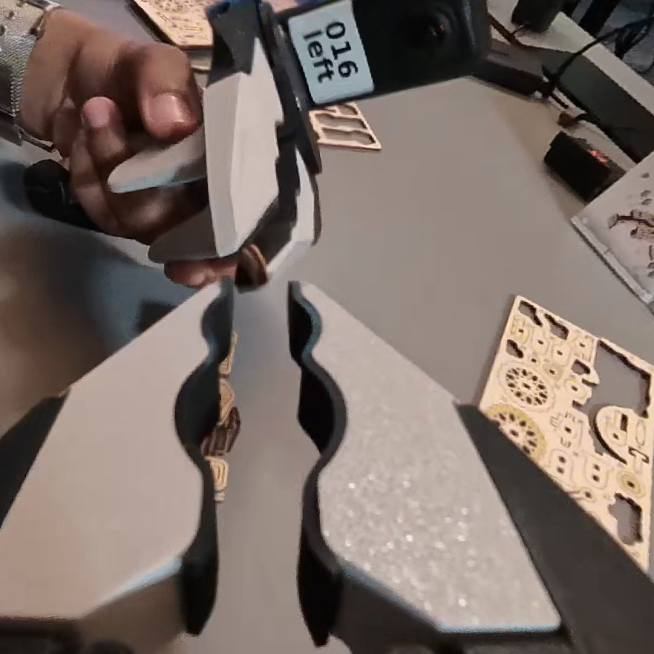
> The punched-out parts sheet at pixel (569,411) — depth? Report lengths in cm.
33.2 centimeters
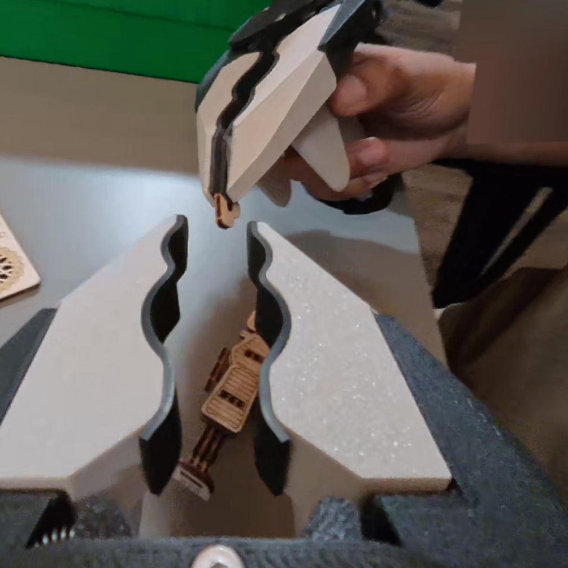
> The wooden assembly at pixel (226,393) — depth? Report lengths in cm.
16.4 centimeters
